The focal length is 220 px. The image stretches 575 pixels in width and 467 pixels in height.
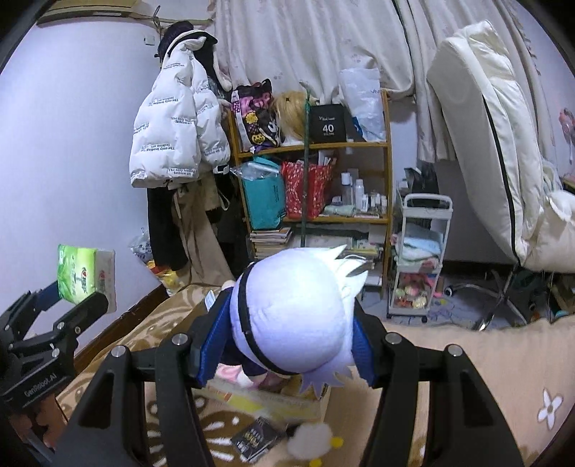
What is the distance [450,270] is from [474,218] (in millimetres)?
344

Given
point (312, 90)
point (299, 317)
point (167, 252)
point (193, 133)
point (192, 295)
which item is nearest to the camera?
point (299, 317)

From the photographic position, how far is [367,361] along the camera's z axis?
6.8 cm

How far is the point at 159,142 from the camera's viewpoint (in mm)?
664

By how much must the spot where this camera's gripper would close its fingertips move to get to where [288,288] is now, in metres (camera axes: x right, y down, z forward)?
(0.000, -0.015, -0.035)

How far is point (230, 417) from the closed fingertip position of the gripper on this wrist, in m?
0.28

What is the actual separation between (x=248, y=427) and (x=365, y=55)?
4.049ft

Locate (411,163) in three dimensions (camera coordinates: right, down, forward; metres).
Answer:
(0.641, -0.383, 0.961)

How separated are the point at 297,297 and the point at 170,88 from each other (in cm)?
97.0

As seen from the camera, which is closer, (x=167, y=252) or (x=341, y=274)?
(x=341, y=274)

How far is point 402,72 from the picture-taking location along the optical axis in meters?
0.68

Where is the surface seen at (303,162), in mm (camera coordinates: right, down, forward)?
(72, -325, 907)

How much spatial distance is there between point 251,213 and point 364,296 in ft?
2.30

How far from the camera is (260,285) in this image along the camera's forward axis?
0.10 meters

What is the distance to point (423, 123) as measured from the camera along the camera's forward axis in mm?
773

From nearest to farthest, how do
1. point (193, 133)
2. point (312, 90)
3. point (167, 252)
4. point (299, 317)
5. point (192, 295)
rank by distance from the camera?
point (299, 317) < point (192, 295) < point (193, 133) < point (312, 90) < point (167, 252)

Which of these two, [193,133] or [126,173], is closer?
[193,133]

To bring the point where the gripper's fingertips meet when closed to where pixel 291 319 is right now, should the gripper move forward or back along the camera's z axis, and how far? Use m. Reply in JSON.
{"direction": "back", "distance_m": 0.042}

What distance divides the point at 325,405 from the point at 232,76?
4.502 feet

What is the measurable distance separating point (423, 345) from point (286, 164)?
2.752ft

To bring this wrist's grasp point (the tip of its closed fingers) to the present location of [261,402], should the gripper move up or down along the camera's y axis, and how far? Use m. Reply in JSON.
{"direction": "down", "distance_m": 0.165}

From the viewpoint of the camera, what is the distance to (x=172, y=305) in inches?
21.60

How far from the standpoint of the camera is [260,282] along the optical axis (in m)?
0.10

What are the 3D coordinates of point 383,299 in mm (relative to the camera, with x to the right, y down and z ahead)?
(499, 309, 1030)

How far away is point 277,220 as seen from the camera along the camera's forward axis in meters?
1.02

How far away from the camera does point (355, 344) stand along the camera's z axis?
0.09 meters

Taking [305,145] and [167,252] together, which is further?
[167,252]
